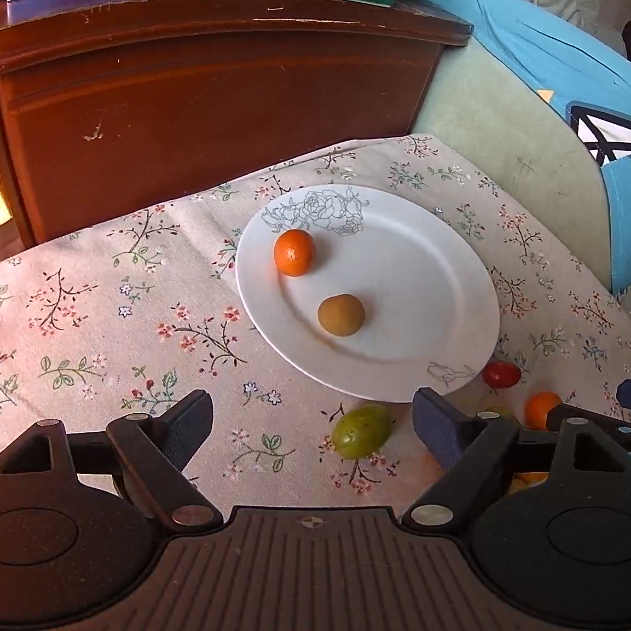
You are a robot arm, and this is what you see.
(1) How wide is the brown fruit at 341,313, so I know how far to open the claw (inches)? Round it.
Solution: Approximately 1 inch.
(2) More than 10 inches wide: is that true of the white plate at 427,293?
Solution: no
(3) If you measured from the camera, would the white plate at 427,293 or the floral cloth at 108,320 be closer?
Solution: Should be the floral cloth.
